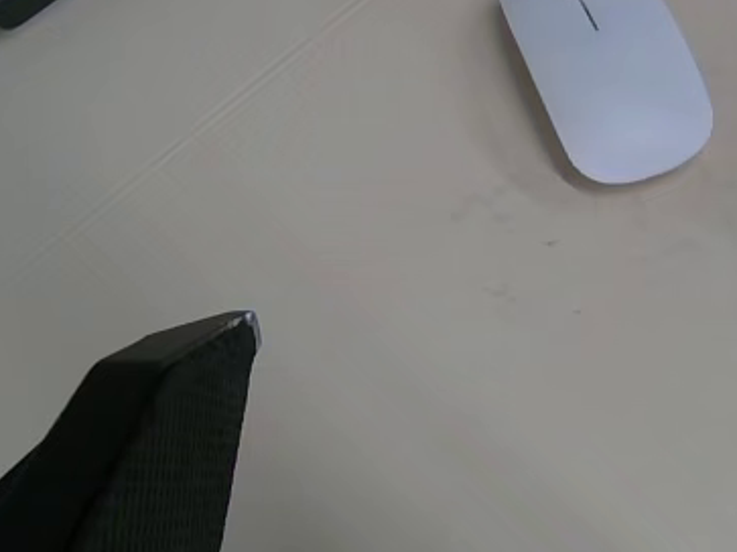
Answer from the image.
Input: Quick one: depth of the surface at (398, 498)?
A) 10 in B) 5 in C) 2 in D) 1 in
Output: A)
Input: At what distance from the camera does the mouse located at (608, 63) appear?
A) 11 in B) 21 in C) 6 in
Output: A)
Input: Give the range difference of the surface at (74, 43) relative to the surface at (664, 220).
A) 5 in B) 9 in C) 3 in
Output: A)
